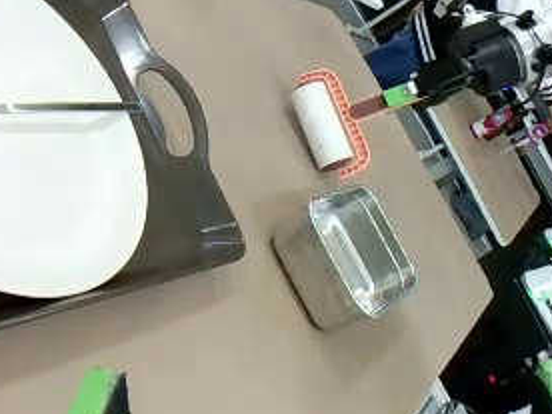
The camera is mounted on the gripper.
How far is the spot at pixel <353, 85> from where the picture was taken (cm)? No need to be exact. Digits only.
113

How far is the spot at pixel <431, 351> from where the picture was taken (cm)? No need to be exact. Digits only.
86

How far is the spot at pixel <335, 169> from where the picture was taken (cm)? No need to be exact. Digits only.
89

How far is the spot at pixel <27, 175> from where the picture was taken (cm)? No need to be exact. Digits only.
44

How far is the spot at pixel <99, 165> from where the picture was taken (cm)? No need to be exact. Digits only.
50

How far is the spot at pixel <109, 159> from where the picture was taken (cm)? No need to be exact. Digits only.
51

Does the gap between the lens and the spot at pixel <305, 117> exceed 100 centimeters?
No.

